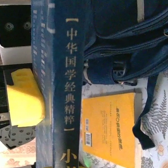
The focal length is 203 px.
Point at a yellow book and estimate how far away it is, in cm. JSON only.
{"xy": [111, 129], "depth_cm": 42.7}
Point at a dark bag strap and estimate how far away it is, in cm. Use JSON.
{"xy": [144, 140], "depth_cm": 34.2}
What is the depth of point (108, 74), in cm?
38.0
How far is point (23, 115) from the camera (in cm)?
15.6
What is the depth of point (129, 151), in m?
0.372
